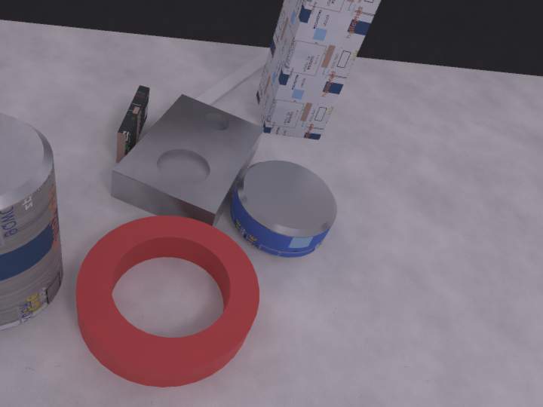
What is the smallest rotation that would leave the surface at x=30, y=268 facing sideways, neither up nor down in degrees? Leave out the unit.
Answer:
0
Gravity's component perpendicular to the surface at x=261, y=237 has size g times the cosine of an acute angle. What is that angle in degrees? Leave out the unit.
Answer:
90
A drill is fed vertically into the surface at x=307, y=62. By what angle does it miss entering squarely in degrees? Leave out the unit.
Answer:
90
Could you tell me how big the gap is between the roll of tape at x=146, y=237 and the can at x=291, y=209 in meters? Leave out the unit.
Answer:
0.022
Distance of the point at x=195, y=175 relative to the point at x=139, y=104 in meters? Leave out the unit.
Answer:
0.086
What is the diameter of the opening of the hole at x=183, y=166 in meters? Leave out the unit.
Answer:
0.042
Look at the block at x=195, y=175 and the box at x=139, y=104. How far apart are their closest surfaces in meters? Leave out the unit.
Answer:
0.007
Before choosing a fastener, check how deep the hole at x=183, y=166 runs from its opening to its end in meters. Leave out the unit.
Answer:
0.005
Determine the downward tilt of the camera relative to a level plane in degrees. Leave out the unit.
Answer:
44
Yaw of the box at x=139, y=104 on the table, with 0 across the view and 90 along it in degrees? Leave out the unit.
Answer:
88
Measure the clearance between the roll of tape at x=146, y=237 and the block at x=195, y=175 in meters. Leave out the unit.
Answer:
0.008
